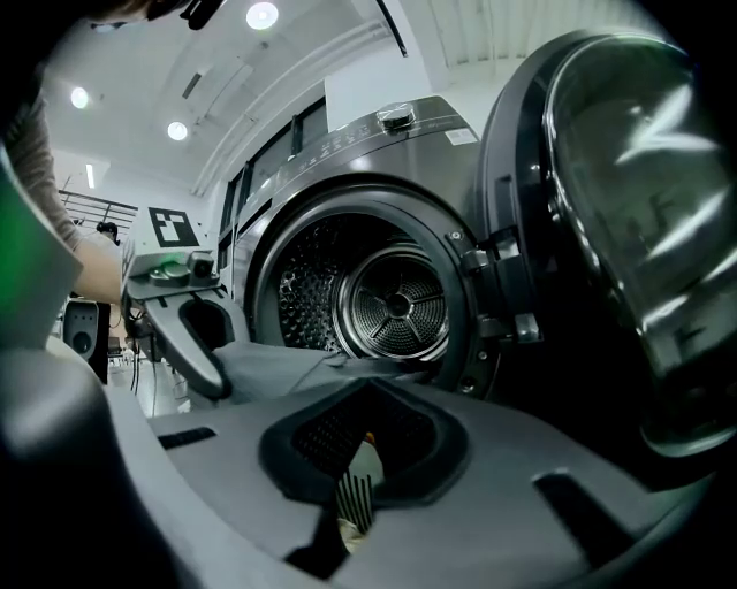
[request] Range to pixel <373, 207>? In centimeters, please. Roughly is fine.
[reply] The camera is 24 cm from pixel <373, 207>.
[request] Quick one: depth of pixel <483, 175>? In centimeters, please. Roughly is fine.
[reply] It's about 12 cm away.
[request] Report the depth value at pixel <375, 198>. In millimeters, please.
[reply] Maybe 238 mm.
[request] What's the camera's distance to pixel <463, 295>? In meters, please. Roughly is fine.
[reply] Its depth is about 0.18 m.
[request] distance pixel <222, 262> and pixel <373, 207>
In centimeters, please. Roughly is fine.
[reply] Roughly 455 cm in a straight line.
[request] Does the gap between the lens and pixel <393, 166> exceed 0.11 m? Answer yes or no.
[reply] Yes.
